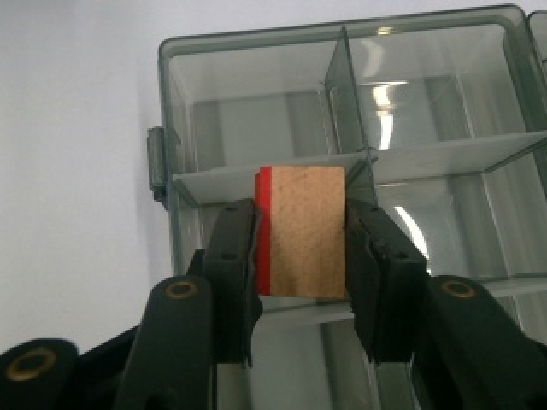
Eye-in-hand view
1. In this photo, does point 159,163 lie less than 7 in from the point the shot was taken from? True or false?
true
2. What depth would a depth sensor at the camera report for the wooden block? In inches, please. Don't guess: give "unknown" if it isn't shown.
Roughly 3.4 in from the viewpoint.
